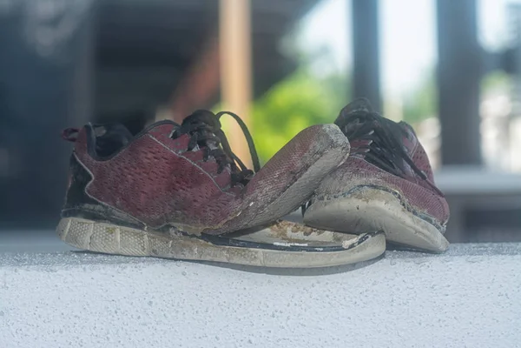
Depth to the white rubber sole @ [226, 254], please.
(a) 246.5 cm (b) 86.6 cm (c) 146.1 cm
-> b
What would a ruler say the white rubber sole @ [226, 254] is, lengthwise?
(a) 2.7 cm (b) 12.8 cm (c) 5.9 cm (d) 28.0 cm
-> d
